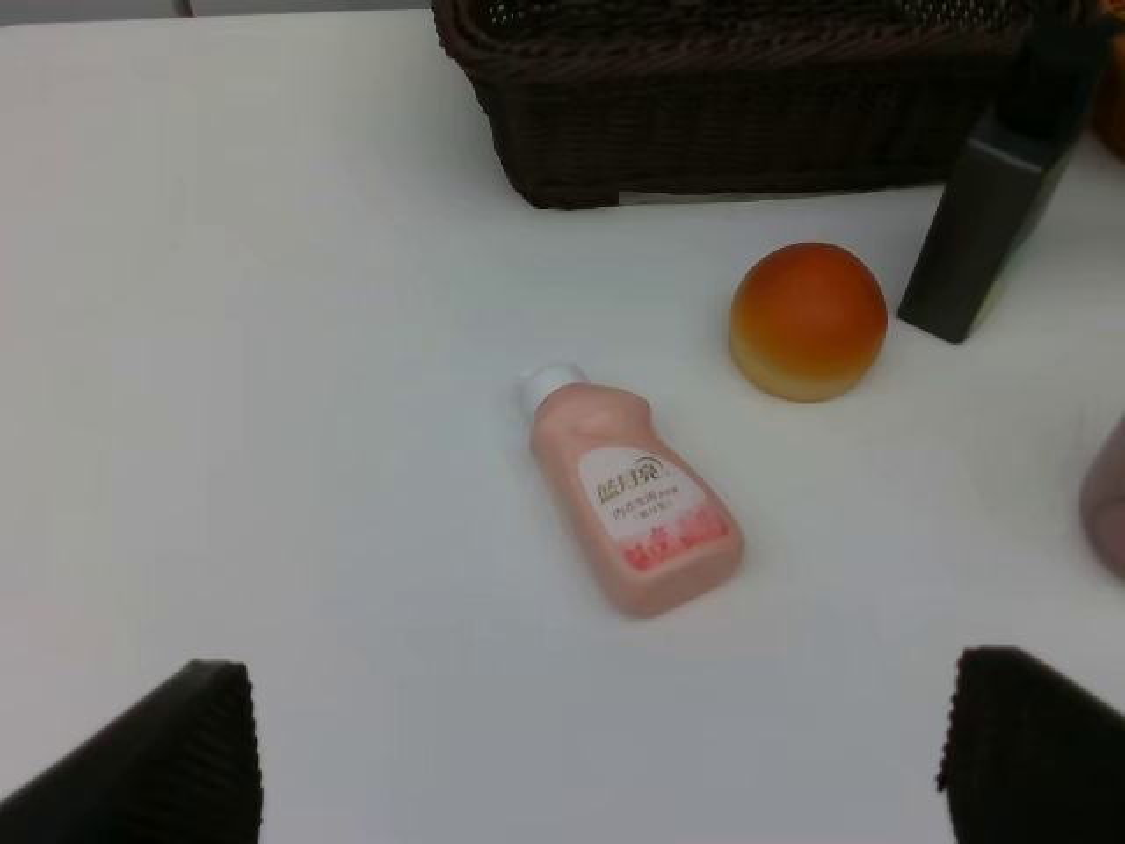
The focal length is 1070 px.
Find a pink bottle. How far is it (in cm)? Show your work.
Pixel: (631, 517)
Edge pixels: (569, 514), (672, 450)
Apparent span = sqrt((672 - 569)^2 + (514 - 450)^2) = 121 px
Real span ≈ 5.0 cm
Depth = focal length * real span / apparent span = 1070 * 5.0 / 121 = 44.2 cm
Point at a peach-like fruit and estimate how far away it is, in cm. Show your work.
Pixel: (805, 322)
Edge pixels: (808, 243), (808, 401)
Apparent span = 401 - 243 = 158 px
Real span ≈ 6.9 cm
Depth = focal length * real span / apparent span = 1070 * 6.9 / 158 = 46.7 cm
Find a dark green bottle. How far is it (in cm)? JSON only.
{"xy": [995, 211], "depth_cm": 43.1}
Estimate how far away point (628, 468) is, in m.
0.421
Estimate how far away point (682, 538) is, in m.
0.399
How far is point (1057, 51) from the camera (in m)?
0.390
